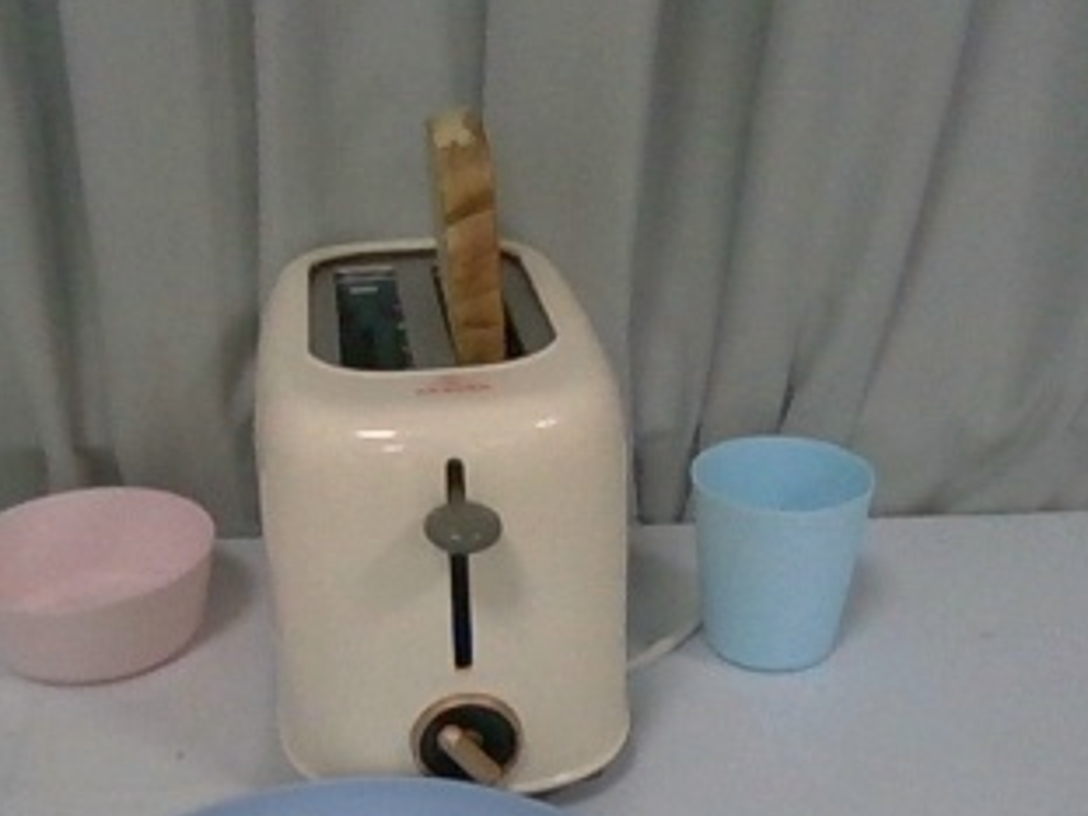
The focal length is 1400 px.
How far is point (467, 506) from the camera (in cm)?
44.1
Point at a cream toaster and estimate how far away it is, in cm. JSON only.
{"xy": [442, 506], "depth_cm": 44.9}
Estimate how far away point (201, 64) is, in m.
0.583
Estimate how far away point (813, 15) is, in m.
0.570
